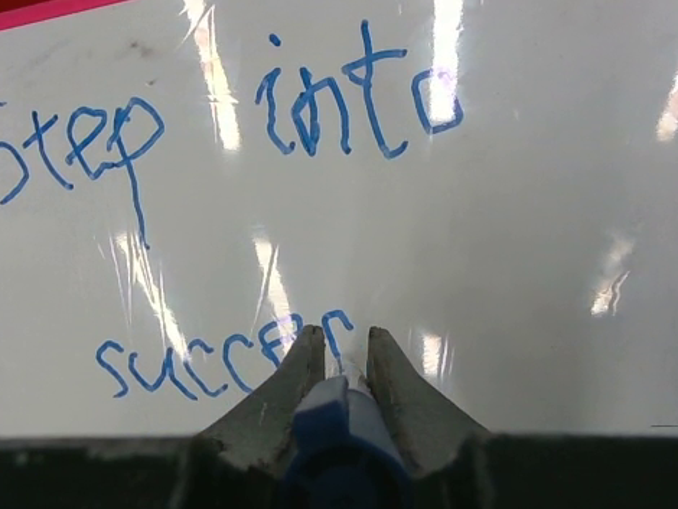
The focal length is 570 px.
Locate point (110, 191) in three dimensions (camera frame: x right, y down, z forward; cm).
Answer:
(-8.8, -2.4, 22.0)

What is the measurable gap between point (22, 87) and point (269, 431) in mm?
198

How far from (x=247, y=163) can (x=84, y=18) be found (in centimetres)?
8.0

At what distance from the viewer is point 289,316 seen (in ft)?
0.697

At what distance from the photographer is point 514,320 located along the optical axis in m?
0.194

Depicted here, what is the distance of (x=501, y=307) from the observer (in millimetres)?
194

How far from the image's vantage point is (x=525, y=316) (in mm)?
193

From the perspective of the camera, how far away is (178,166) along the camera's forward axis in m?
0.212

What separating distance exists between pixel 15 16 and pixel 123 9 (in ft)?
0.147

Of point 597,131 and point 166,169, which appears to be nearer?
point 597,131

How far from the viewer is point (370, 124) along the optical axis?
193 mm

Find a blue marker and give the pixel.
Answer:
(342, 489)

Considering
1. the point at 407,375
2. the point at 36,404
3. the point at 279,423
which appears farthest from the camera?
the point at 36,404

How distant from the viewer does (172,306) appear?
22.3cm

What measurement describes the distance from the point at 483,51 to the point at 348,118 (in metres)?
0.049

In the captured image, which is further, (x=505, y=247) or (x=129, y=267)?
(x=129, y=267)

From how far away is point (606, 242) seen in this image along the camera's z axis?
7.19 inches

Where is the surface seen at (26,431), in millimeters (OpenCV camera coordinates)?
(-140, 79, 252)
